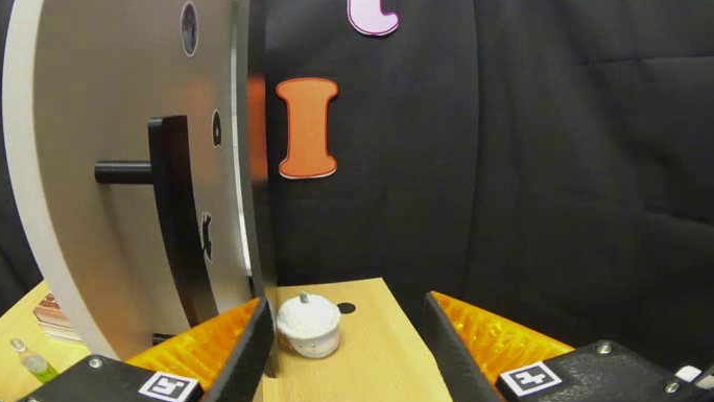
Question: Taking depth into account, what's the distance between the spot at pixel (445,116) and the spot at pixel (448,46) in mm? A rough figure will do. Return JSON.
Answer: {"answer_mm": 270}

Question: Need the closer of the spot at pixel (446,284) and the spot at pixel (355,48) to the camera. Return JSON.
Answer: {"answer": "spot at pixel (355,48)"}

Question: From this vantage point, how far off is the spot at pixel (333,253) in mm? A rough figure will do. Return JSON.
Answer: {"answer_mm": 1128}

